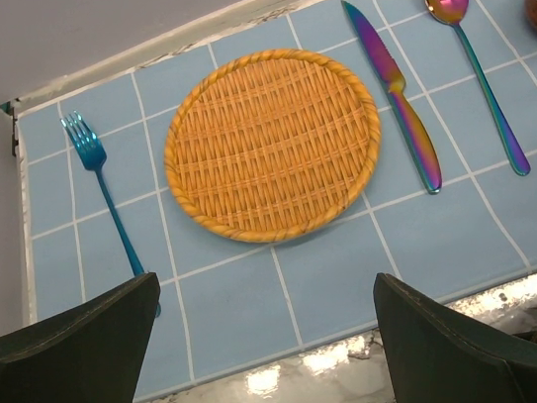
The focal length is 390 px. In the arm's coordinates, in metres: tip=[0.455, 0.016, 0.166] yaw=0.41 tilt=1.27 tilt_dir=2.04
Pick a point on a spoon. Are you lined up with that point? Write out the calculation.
Spoon: at (442, 12)
Where the gripper would land if lowered straight down: (310, 334)
Offset right in the image ≈ 0.128 m
Offset up in the image ≈ 0.272 m
Image right, in the arm's axes = (cos(yaw), sin(yaw)) = (cos(0.41), sin(0.41)) = (0.917, 0.399)
Image up, in the arm's axes = (-sin(yaw), cos(yaw)) = (-0.399, 0.917)
Move = offset right · image right + offset up · image up = 0.128 · (0.917, 0.399) + 0.272 · (-0.399, 0.917) = (0.009, 0.300) m
New position = tip + move = (0.455, 0.016) + (0.009, 0.300) = (0.464, 0.316) m
Length of the move = √(0.009² + 0.300²) = 0.300 m
Lined up (within 0.02 m)? 0.300 ≥ 0.02, so no
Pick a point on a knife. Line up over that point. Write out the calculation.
Knife: at (418, 141)
Where the gripper would land if lowered straight down: (310, 334)
Offset right in the image ≈ 0.092 m
Offset up in the image ≈ 0.147 m
Image right, in the arm's axes = (cos(yaw), sin(yaw)) = (cos(0.41), sin(0.41)) = (0.917, 0.399)
Image up, in the arm's axes = (-sin(yaw), cos(yaw)) = (-0.399, 0.917)
Move = offset right · image right + offset up · image up = 0.092 · (0.917, 0.399) + 0.147 · (-0.399, 0.917) = (0.026, 0.172) m
New position = tip + move = (0.455, 0.016) + (0.026, 0.172) = (0.481, 0.188) m
Length of the move = √(0.026² + 0.172²) = 0.174 m
Lined up to begin with (within 0.02 m)? 0.174 ≥ 0.02, so no
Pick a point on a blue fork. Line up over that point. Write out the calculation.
Blue fork: at (88, 147)
Where the gripper would land if lowered straight down: (310, 334)
Offset right in the image ≈ -0.200 m
Offset up in the image ≈ 0.172 m
Image right, in the arm's axes = (cos(yaw), sin(yaw)) = (cos(0.41), sin(0.41)) = (0.917, 0.399)
Image up, in the arm's axes = (-sin(yaw), cos(yaw)) = (-0.399, 0.917)
Move = offset right · image right + offset up · image up = -0.200 · (0.917, 0.399) + 0.172 · (-0.399, 0.917) = (-0.252, 0.078) m
New position = tip + move = (0.455, 0.016) + (-0.252, 0.078) = (0.203, 0.094) m
Length of the move = √((-0.252)² + 0.078²) = 0.264 m
Lined up to begin with (within 0.02 m)? 0.264 ≥ 0.02, so no
